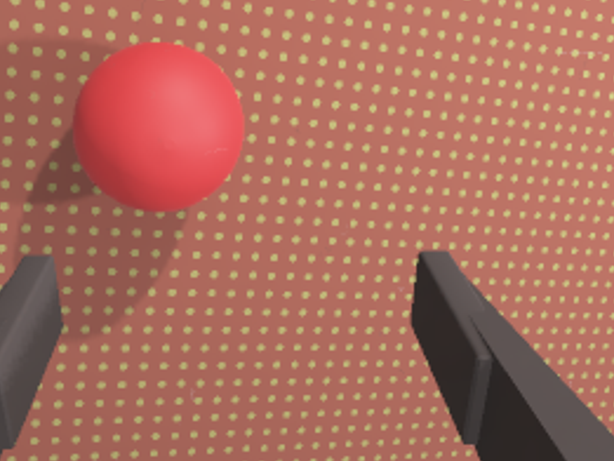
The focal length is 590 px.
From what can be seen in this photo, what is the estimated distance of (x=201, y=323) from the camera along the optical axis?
0.298m

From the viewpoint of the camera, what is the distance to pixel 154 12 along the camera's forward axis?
9.42 inches

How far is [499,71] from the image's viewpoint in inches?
12.07

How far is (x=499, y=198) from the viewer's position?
33.3cm

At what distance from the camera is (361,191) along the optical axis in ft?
0.994

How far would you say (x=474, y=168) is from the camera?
321 millimetres

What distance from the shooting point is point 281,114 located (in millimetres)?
275

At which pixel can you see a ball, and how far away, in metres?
(158,128), 0.193 metres

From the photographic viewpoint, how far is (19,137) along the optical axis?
0.781 ft

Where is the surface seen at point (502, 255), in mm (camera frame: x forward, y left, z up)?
(346, -105, -11)

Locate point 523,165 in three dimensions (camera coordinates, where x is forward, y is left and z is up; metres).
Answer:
(0.331, -0.114, 0.036)
